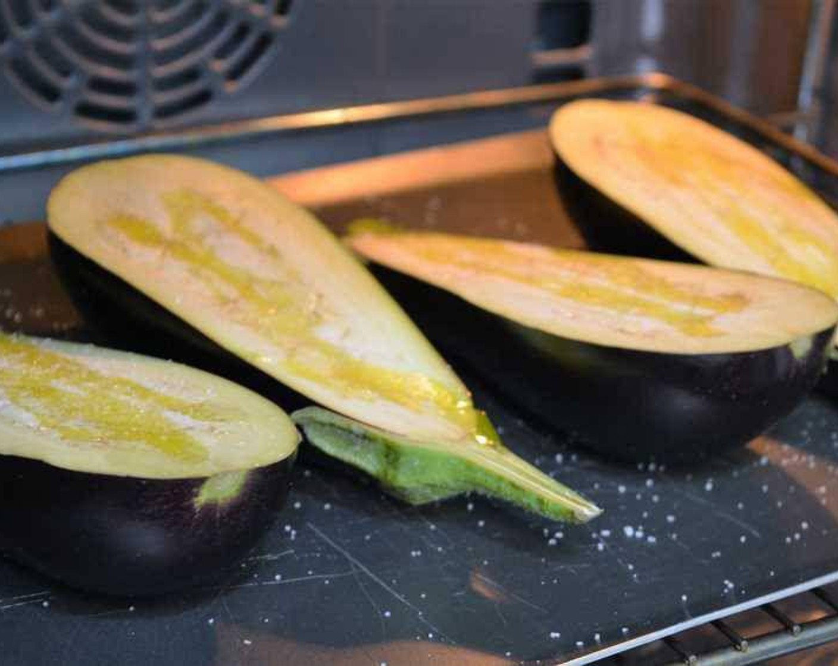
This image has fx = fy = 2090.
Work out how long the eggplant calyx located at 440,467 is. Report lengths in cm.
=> Looks like 10.3 cm.
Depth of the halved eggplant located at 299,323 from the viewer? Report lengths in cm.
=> Maybe 70.6 cm.
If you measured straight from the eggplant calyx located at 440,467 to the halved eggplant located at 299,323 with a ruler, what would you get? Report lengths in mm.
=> 78 mm
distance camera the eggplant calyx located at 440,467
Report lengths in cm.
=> Looks like 66.4 cm.
